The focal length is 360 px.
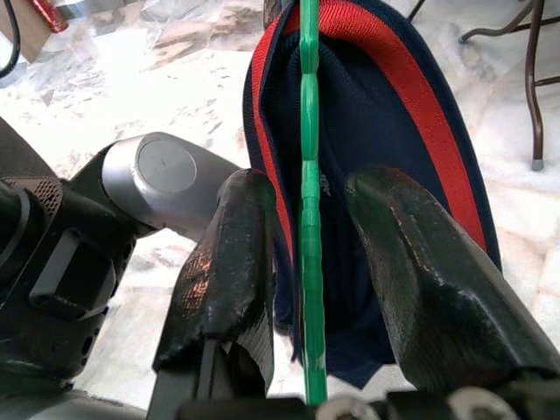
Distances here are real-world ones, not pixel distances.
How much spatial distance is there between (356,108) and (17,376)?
10.25 inches

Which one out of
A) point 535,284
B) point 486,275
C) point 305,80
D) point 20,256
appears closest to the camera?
point 486,275

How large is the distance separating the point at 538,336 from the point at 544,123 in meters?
1.172

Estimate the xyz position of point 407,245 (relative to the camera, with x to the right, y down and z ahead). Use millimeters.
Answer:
(23, 7, 63)

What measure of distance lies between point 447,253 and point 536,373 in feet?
0.085

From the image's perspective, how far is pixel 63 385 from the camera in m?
0.243

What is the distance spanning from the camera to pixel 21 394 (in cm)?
22.6

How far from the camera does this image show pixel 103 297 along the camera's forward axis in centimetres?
25.2

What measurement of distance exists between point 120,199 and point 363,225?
0.259m

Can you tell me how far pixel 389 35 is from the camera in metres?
0.111

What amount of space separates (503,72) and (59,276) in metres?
1.365

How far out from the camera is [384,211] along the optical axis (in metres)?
0.072

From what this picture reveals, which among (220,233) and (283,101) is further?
(283,101)

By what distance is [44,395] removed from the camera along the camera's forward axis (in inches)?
8.98

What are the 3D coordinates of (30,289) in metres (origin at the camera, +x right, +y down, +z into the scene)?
(-0.152, 0.050, 0.212)

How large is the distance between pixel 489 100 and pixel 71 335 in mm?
1226

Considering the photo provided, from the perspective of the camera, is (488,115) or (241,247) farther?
(488,115)

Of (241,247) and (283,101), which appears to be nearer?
(241,247)

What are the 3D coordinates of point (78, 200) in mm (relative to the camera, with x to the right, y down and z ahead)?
(-141, -4, 244)

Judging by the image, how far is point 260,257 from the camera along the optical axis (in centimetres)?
6.2

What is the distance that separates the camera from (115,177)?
29.0 centimetres

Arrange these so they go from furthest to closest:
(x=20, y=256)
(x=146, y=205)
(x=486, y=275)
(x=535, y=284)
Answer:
(x=535, y=284), (x=146, y=205), (x=20, y=256), (x=486, y=275)

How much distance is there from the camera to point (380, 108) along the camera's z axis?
127mm
